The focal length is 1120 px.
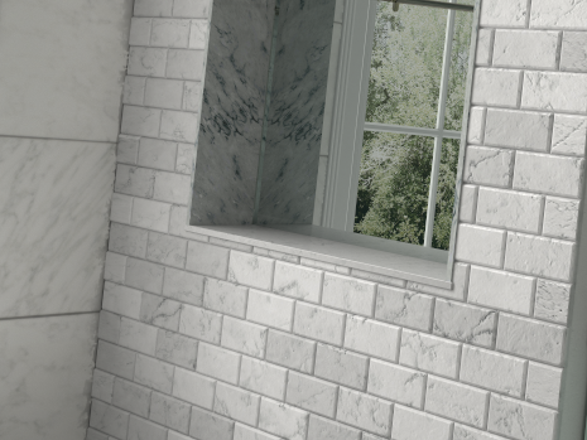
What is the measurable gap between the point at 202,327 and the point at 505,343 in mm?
754

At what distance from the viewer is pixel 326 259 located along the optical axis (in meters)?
2.12

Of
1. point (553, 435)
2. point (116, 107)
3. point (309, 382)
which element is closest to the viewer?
point (553, 435)

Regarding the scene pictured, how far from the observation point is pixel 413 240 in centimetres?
221

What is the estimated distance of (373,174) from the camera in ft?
7.48

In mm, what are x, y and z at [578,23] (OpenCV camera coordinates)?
(453, -312, 1731)

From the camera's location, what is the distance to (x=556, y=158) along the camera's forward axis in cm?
176

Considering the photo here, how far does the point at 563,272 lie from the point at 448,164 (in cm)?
45

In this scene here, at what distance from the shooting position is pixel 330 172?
237cm

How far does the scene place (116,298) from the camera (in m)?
2.58

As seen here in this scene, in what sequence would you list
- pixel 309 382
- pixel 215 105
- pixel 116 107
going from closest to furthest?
pixel 309 382
pixel 215 105
pixel 116 107

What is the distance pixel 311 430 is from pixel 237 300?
0.31 m

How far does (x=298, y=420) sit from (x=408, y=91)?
672 millimetres

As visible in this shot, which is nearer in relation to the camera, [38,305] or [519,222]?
[519,222]

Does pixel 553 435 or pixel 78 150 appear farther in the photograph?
pixel 78 150

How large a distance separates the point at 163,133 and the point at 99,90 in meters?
0.19

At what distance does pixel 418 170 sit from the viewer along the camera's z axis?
220 centimetres

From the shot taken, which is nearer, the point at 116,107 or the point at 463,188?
the point at 463,188

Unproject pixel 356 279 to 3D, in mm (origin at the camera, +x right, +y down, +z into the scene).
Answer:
(117, 108, 2070)

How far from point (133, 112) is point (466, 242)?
966mm

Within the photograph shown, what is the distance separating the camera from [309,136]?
241 cm

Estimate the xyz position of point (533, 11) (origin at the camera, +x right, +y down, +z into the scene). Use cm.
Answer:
(39, -34, 179)

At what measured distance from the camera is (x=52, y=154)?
2.47 meters
